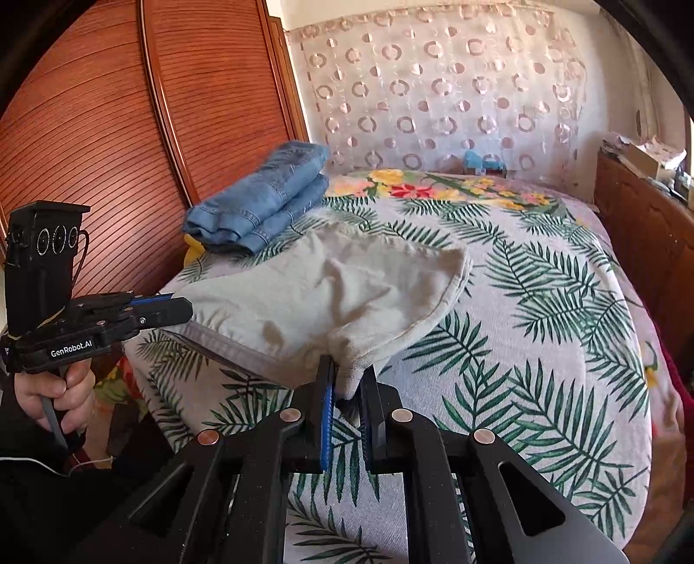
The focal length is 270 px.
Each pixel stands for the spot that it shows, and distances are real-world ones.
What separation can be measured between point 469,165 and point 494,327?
199.5 cm

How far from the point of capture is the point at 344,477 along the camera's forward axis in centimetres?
15.6

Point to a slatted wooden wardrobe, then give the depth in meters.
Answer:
[130, 143], 0.569 meters

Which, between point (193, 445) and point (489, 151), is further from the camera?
point (489, 151)

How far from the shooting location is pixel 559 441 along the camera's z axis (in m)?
0.130

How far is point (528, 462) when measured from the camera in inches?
5.06

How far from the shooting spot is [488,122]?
1.503 metres

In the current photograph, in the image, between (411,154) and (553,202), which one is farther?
(411,154)

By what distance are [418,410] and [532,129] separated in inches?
86.33

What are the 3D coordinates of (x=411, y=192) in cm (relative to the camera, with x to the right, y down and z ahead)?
(31.9, -50.0, 120.1)

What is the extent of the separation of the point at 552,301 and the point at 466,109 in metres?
2.010

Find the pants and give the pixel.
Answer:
(330, 286)

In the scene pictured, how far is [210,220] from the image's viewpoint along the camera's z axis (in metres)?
0.402

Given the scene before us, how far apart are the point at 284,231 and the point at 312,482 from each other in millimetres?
399

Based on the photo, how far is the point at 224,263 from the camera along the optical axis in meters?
0.418

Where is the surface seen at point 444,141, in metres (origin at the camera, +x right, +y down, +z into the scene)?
(0.773, -1.206, 1.757)

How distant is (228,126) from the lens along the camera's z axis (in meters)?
0.897

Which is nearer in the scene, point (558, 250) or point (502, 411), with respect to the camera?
point (502, 411)

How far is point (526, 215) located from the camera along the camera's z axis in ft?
1.182
